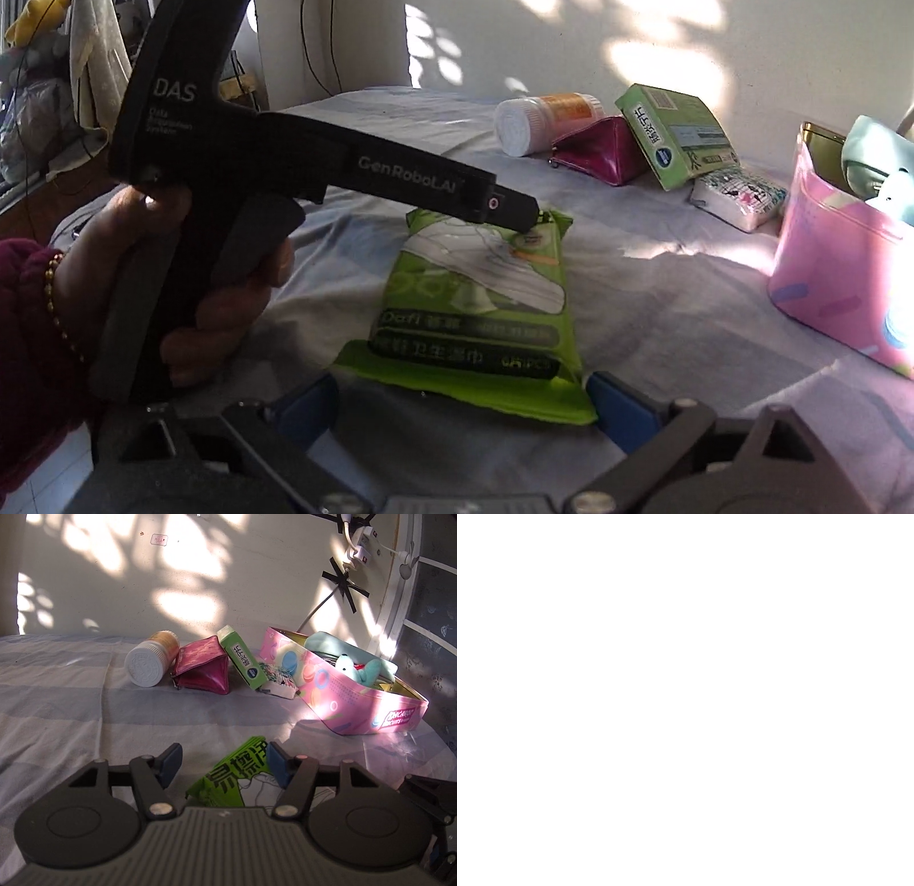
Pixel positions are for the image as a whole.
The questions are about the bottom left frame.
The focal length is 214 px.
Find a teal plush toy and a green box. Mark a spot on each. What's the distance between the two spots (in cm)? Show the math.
Teal plush toy: pixel (355, 672), depth ≈ 29.9 cm
Green box: pixel (242, 663), depth ≈ 26.3 cm
Gap in the image plane ≈ 19.2 cm
Depth gap = 29.9 − 26.3 = 3.6 cm
Distance = √(gap in the image plane² + depth gap²) = √(19.2² + 3.6²) = 19.5 cm
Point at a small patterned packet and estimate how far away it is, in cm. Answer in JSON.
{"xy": [278, 681], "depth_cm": 29.3}
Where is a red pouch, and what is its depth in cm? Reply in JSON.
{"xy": [203, 674], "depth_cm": 27.0}
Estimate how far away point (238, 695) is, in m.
0.272
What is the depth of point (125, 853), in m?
0.039
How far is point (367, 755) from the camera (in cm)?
21.7
